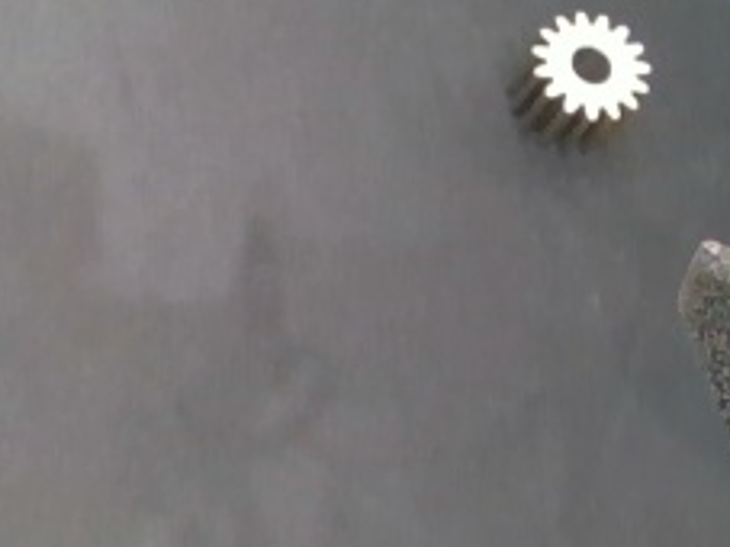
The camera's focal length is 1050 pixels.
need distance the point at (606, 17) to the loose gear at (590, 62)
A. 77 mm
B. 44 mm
B
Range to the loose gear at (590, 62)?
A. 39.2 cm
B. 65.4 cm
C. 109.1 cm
A
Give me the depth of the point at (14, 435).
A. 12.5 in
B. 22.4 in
A
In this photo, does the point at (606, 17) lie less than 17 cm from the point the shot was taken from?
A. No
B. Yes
A
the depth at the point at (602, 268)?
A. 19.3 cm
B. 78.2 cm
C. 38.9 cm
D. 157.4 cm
C
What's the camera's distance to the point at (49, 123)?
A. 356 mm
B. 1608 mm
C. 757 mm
A
